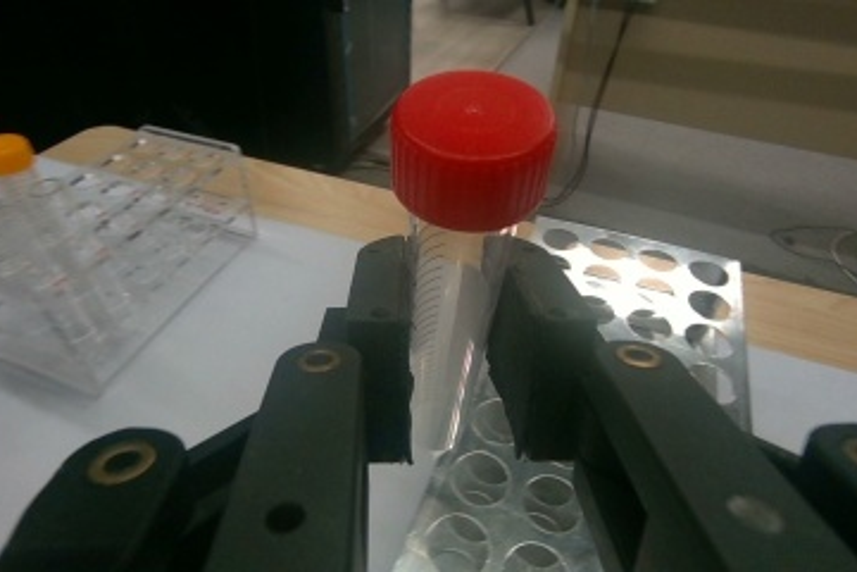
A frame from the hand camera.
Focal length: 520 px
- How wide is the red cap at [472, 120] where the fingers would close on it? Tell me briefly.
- 0.018 meters
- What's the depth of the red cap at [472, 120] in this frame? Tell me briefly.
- Its depth is about 0.061 meters.
